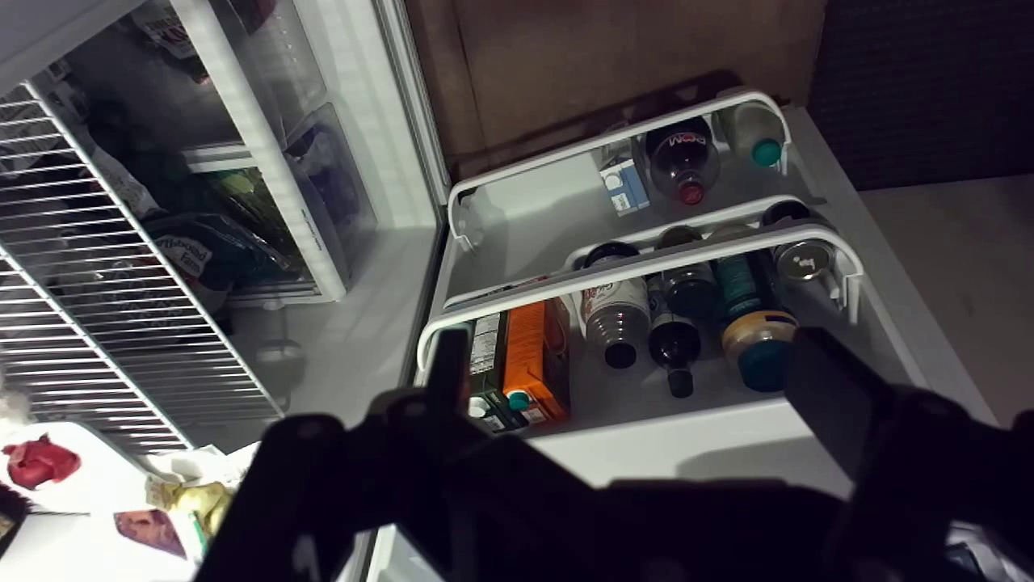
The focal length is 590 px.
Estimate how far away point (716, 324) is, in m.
0.80
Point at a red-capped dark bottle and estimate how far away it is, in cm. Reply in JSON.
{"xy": [680, 146], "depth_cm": 96.6}
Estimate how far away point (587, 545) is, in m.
0.07
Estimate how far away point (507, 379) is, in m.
0.77
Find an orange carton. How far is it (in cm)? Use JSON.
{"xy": [536, 386], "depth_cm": 76.2}
